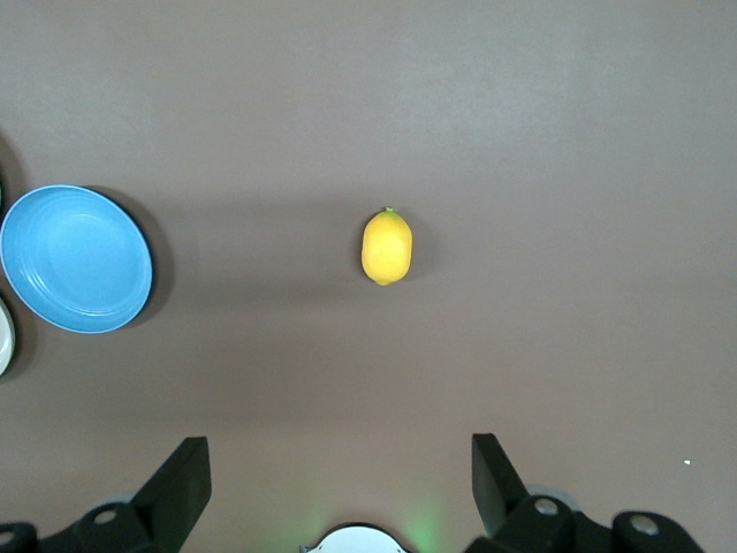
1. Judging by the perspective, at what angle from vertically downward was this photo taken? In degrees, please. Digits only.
17
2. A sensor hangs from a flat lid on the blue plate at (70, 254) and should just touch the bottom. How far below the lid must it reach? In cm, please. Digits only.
1.6
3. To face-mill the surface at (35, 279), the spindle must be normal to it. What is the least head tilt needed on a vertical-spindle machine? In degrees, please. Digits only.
19
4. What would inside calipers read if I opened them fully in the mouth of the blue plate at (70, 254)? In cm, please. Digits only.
18.4
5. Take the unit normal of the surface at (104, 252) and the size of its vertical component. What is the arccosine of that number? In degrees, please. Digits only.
2
